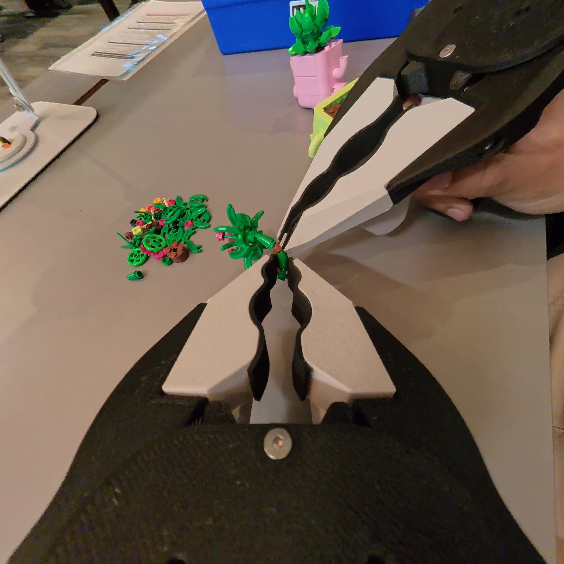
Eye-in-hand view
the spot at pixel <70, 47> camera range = 2.36 m
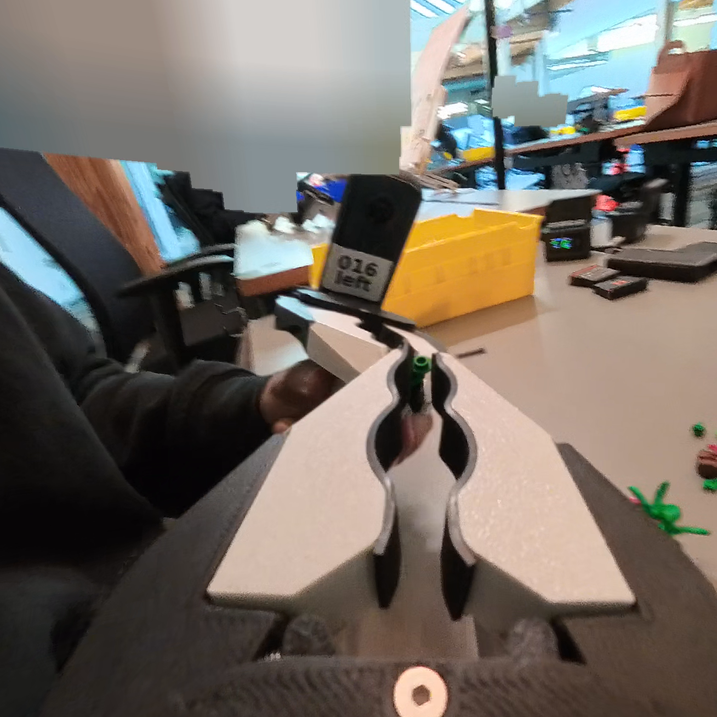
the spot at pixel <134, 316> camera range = 1.24 m
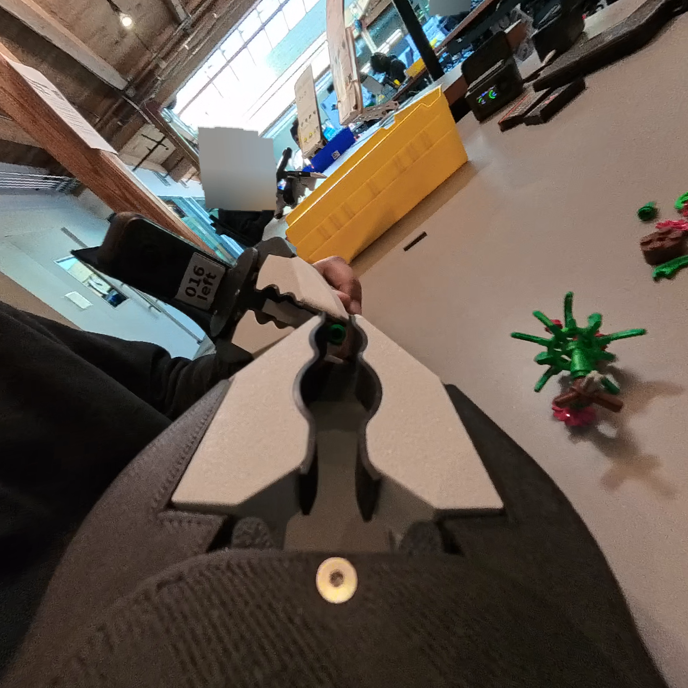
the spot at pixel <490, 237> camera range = 0.30 m
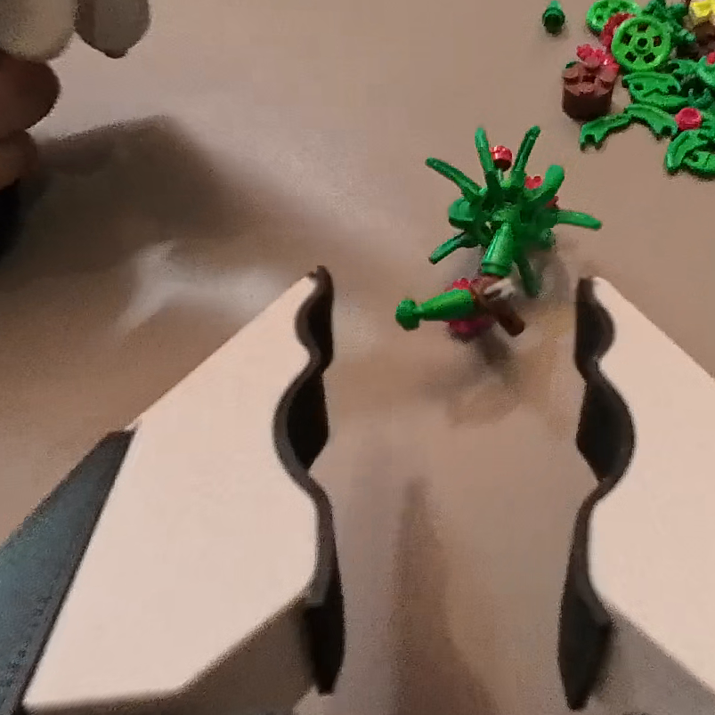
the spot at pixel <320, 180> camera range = 0.23 m
